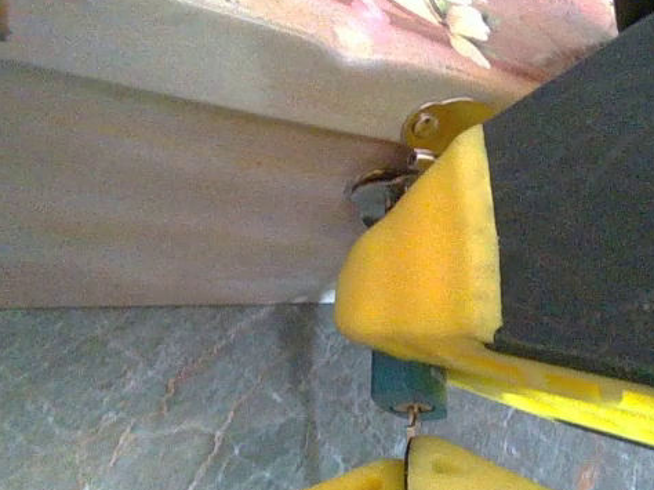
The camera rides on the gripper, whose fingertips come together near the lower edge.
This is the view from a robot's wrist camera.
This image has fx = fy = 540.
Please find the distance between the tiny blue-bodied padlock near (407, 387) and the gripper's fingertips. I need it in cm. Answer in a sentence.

The gap between the jaw tips and the tiny blue-bodied padlock near (407, 387) is about 1.5 centimeters.

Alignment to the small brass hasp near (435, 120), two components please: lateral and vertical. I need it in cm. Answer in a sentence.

The planar move that aligns the end effector with the small brass hasp near (435, 120) is 0.4 centimeters to the right and 5.4 centimeters up.

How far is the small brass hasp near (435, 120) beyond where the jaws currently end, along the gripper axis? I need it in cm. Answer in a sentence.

Ignoring sideways offset, the small brass hasp near (435, 120) is ahead of the fingertips along the gripper's axis by 2.5 centimeters.

